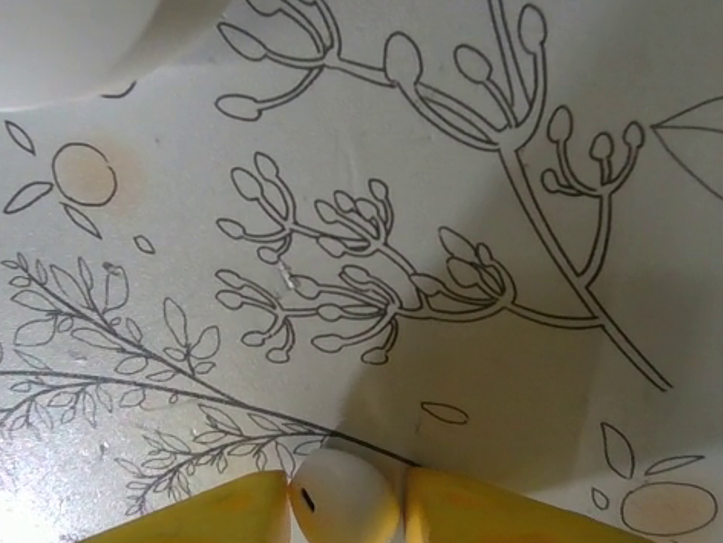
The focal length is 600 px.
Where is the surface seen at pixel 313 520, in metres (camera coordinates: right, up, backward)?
(-0.007, -0.036, -0.087)

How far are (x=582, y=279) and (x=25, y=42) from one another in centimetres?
6.3

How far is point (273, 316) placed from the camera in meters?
0.083

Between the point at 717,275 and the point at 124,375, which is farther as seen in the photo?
the point at 124,375

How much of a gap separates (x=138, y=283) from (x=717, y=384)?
78 mm

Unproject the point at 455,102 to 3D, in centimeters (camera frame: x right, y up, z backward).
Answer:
(1.0, 1.9, -6.7)

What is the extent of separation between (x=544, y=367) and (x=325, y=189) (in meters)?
0.037

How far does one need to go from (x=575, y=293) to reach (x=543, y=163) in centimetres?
1.7

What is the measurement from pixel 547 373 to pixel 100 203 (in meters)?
0.064

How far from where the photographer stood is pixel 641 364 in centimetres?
7.8

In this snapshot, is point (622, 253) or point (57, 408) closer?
point (622, 253)

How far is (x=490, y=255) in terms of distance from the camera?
7.4 centimetres

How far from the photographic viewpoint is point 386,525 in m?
0.089

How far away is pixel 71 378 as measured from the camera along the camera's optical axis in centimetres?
9.3

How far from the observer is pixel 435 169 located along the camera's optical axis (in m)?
0.071

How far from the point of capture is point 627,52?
0.062 m

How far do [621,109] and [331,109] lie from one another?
0.032m

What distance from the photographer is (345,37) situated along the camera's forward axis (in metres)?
0.065

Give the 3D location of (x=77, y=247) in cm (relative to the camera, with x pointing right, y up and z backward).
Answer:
(-4.0, 0.3, -8.2)

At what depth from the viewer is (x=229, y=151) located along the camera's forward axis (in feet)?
0.239
